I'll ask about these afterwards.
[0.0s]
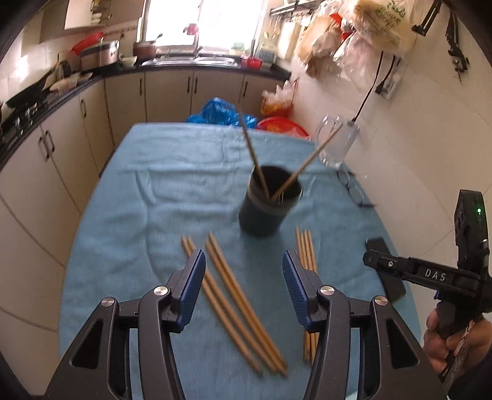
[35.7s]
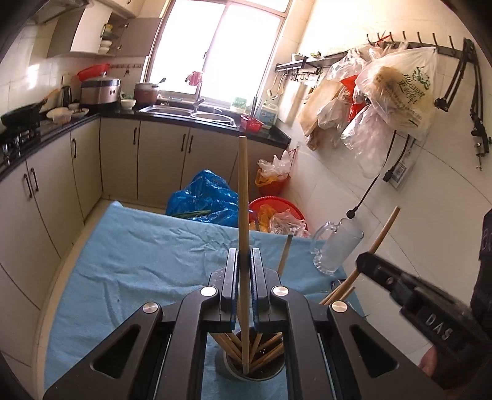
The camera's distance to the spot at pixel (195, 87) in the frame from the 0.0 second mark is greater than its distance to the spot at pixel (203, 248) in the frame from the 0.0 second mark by 0.873 m.
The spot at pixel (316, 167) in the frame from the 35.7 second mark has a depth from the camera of 0.956 m.
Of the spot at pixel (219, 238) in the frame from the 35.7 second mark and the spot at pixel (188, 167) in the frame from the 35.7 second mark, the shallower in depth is the spot at pixel (219, 238) in the frame from the 35.7 second mark.
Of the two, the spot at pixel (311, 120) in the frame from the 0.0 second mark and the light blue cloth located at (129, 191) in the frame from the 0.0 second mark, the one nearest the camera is the light blue cloth located at (129, 191) in the frame from the 0.0 second mark.
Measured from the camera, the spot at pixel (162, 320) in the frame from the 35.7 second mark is 0.061 m away.
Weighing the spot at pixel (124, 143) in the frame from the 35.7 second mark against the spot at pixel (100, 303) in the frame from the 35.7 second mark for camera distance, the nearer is the spot at pixel (100, 303) in the frame from the 35.7 second mark.
